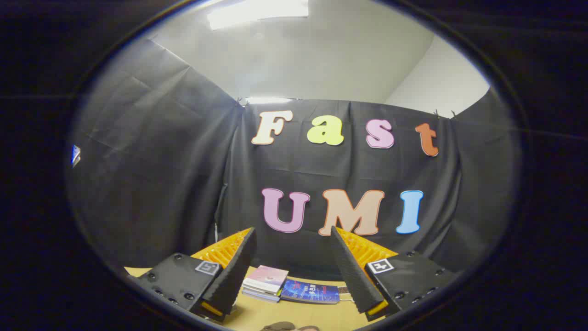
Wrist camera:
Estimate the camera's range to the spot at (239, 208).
0.947 m
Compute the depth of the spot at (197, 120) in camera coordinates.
0.725 m
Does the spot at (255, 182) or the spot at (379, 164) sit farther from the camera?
the spot at (255, 182)
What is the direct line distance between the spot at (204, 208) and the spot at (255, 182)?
0.407 m
